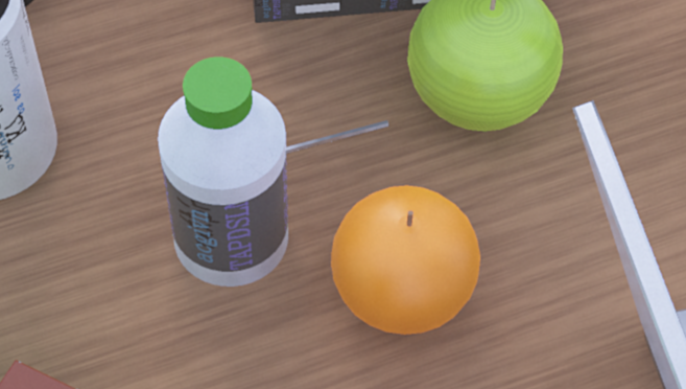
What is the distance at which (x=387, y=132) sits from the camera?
2.554 feet

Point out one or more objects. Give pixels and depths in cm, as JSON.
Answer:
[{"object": "bottle", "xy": [225, 176], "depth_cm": 64.8}]

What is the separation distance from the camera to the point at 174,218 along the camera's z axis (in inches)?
27.38

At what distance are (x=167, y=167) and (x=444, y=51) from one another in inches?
6.28

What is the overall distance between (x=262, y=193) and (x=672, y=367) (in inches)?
9.51

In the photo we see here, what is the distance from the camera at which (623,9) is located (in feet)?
2.71

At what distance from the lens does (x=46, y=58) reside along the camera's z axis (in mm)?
801

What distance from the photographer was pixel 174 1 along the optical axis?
32.45 inches

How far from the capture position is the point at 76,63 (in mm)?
800

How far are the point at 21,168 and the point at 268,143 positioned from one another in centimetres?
15.2

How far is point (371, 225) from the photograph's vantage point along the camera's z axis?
0.67m

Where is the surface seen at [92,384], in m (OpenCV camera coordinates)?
(-0.120, 0.091, 0.696)

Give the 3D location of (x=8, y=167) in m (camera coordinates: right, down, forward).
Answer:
(-0.167, -0.013, 0.726)

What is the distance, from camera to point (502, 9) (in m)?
0.73
